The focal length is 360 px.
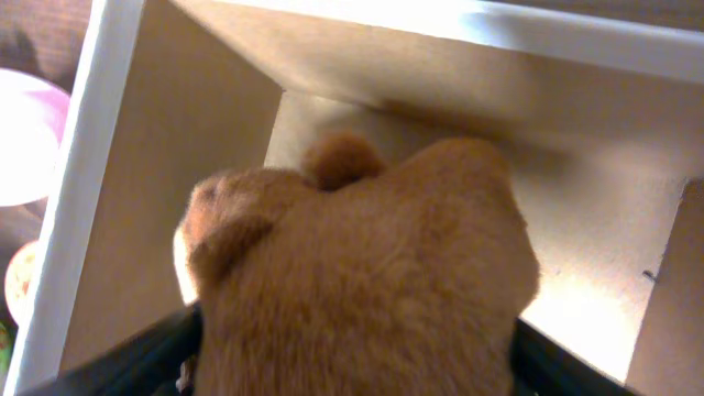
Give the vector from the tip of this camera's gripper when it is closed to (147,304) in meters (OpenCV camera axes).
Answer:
(-0.070, 0.003, 0.028)

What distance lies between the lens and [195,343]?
0.079 meters

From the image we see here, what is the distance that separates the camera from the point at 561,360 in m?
0.063

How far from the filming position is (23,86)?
0.568 ft

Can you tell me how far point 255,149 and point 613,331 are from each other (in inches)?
6.86

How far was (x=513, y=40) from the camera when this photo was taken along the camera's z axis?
74mm

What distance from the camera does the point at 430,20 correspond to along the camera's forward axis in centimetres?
7.7

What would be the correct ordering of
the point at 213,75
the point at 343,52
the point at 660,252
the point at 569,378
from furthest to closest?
the point at 660,252 → the point at 213,75 → the point at 343,52 → the point at 569,378

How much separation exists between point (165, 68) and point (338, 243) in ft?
0.240

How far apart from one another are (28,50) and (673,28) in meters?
0.337

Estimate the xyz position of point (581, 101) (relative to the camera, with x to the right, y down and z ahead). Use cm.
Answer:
(6.1, -2.5, 9.3)

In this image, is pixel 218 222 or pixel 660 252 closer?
pixel 218 222

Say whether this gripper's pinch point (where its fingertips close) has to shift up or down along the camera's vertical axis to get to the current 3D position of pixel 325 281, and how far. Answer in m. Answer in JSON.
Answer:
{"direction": "up", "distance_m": 0.018}

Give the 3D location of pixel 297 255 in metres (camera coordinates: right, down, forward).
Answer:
(-0.010, 0.012, 0.073)

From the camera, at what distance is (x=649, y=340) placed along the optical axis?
14.0cm

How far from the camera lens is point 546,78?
8.5 cm

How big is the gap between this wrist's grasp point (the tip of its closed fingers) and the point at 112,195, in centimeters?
7.4

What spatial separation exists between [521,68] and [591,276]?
0.364 feet

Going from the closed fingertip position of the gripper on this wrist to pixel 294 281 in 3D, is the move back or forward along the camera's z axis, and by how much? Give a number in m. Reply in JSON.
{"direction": "back", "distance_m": 0.024}

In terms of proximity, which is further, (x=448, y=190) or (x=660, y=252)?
(x=660, y=252)

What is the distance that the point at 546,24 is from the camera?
7.2 cm

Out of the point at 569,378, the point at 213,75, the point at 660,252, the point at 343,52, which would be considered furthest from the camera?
the point at 660,252

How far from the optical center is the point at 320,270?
0.071 m

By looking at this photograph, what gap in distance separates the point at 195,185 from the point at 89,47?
56 millimetres

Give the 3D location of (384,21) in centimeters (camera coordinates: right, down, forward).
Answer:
(0.8, -3.9, 8.0)

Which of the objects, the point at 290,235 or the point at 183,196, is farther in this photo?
the point at 183,196
